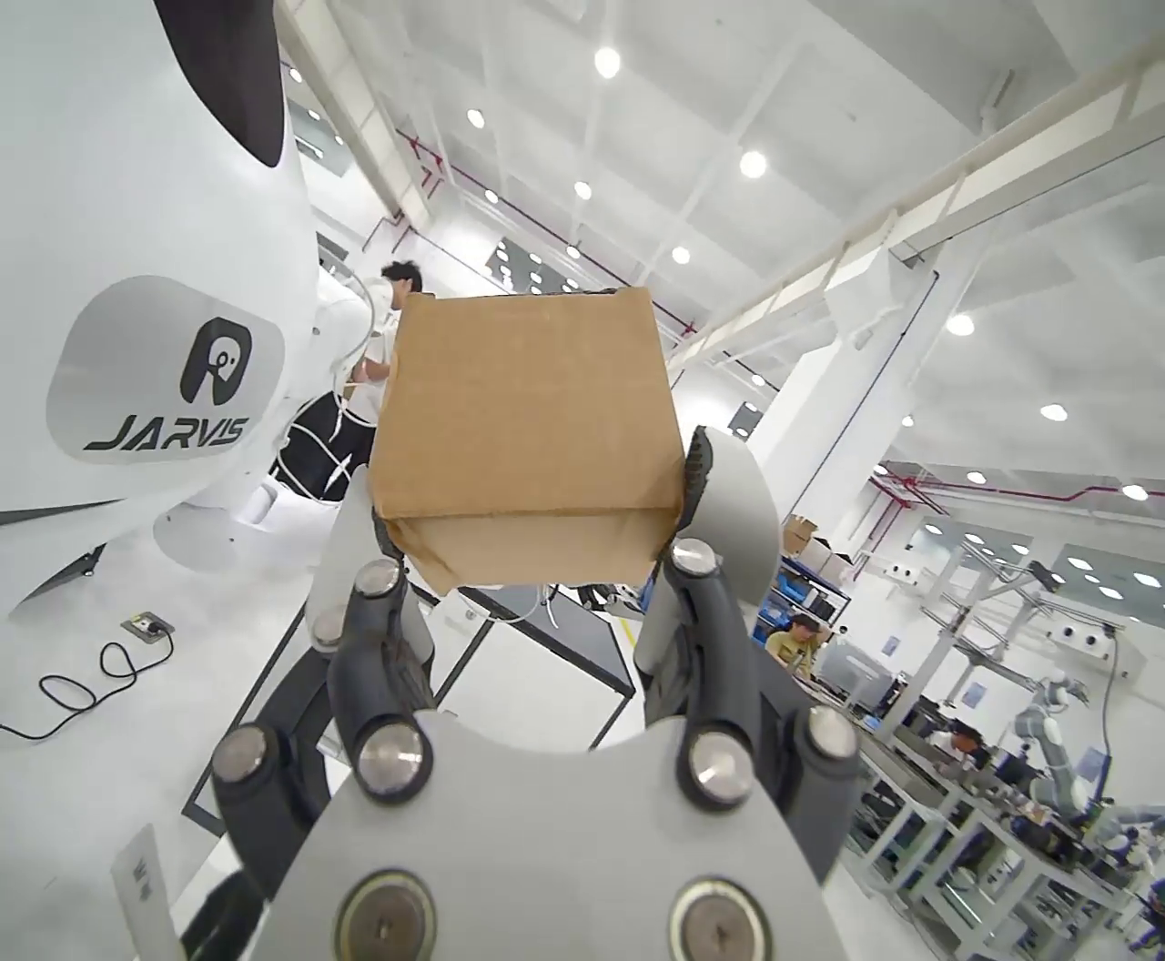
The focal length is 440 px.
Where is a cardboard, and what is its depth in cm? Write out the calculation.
Position in the image: (528, 455)
Opposite edges: (375, 445), (679, 436)
Span in the image = √((679 - 375)² + (445 - 436)²) = 304 px
Actual span ≈ 7.3 cm
Distance = focal length × actual span / span in the image = 440 × 7.3 / 304 = 10.6 cm
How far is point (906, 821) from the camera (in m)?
2.610
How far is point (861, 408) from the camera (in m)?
4.872
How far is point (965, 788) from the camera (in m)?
2.791
